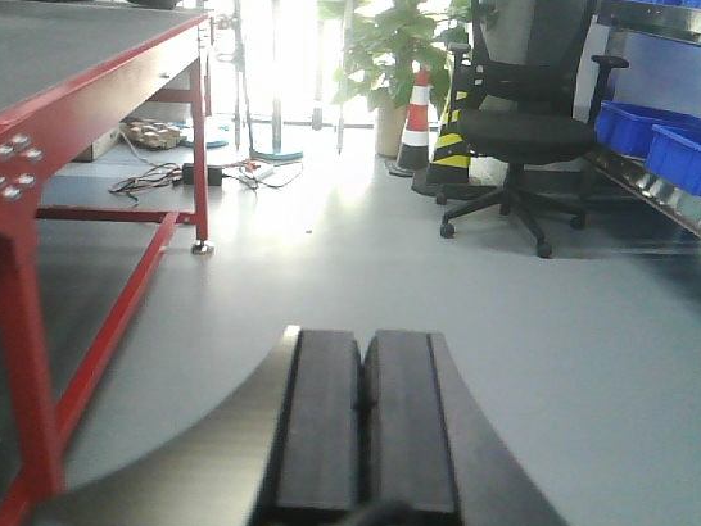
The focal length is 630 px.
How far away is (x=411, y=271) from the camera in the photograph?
217.2 cm

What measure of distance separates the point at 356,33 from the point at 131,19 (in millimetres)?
1643

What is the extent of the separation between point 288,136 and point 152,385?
2.367 meters

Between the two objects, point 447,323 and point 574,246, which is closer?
point 447,323

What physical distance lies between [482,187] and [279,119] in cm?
116.6

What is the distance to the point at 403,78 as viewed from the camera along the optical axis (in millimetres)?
3134

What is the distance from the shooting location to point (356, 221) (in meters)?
2.562

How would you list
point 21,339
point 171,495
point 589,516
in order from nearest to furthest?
point 171,495 → point 21,339 → point 589,516

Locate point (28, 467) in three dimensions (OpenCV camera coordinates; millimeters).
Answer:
(-456, 290, 917)

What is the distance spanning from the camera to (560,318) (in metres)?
1.939

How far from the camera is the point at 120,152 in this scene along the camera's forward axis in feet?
10.593

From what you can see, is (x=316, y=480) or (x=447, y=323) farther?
(x=447, y=323)

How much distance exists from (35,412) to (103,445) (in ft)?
1.693

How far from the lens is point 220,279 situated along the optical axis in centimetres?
205.2

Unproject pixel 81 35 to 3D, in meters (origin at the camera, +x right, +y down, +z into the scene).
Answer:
(-0.604, -0.513, 1.412)

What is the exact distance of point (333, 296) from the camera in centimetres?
198.4

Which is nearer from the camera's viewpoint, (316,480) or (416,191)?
(316,480)

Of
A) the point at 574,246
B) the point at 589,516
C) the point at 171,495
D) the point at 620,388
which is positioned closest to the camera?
the point at 171,495

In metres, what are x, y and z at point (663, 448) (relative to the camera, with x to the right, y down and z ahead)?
(0.701, 0.415, 1.445)

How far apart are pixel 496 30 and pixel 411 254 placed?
3.406 ft

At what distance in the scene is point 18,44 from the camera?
48.44 inches

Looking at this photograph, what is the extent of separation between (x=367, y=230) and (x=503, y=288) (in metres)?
0.622

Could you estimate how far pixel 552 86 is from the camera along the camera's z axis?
2.567 meters
